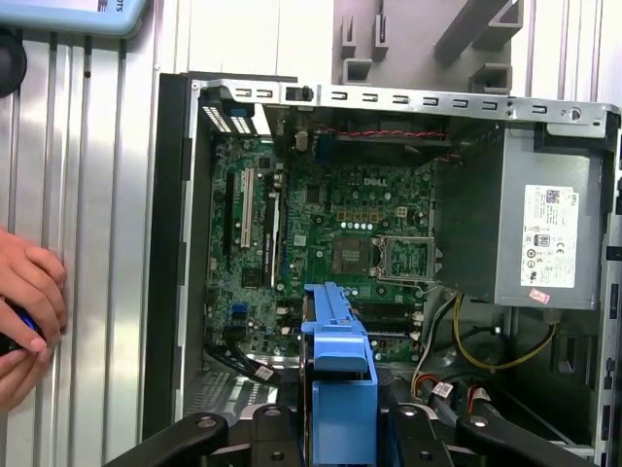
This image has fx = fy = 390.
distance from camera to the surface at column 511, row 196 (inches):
11.6
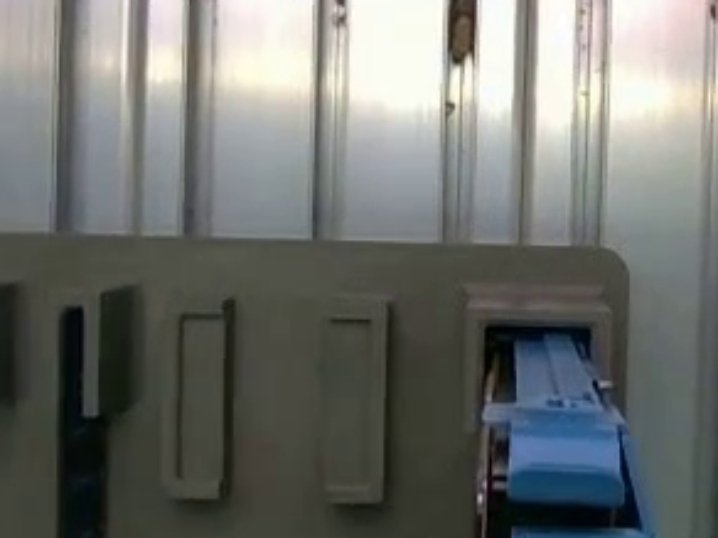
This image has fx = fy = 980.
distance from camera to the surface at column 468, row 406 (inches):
10.9
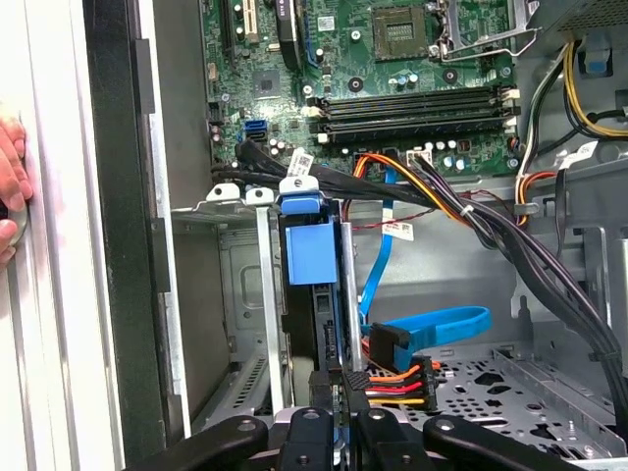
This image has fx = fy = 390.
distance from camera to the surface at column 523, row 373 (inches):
10.3
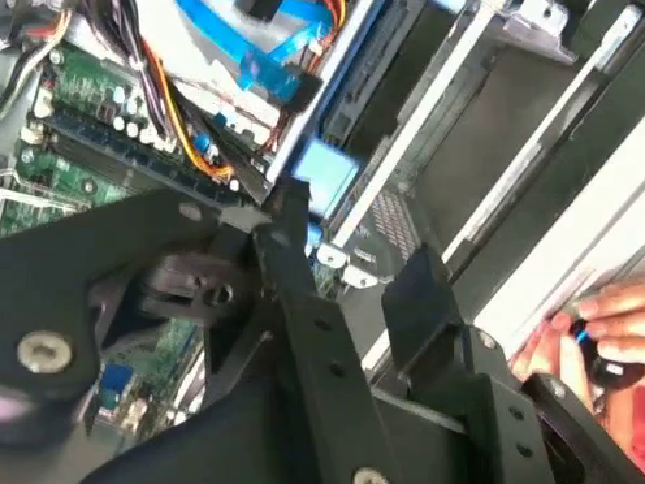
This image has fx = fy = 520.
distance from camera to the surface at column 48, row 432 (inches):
2.4
